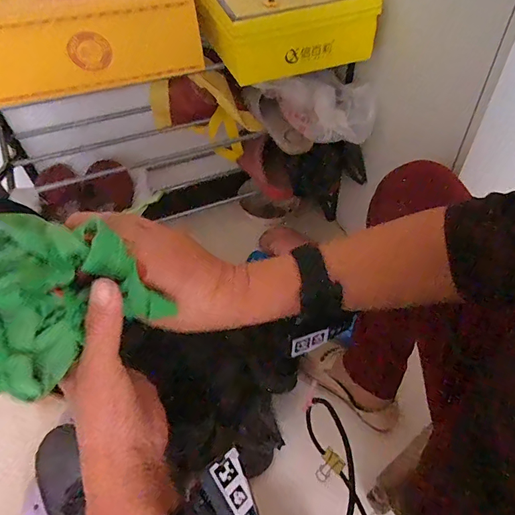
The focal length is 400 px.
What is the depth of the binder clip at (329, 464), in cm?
43.7
